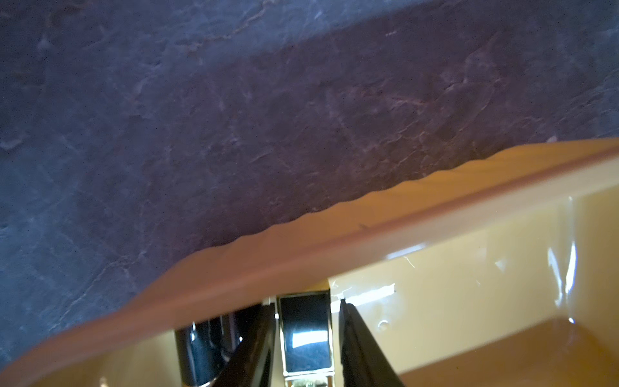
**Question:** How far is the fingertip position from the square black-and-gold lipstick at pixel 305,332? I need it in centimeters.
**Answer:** I estimate 0.6 centimeters.

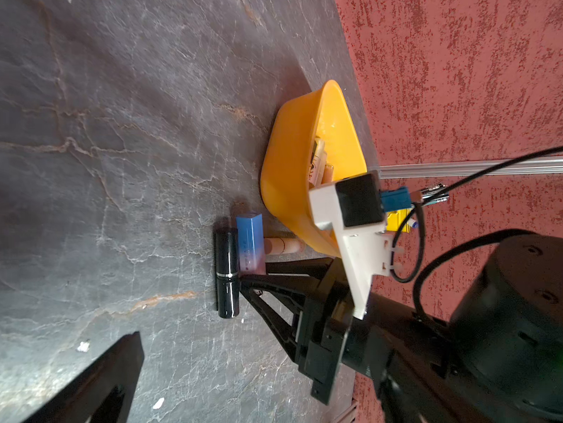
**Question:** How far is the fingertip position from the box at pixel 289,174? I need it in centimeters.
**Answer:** I estimate 16.6 centimeters.

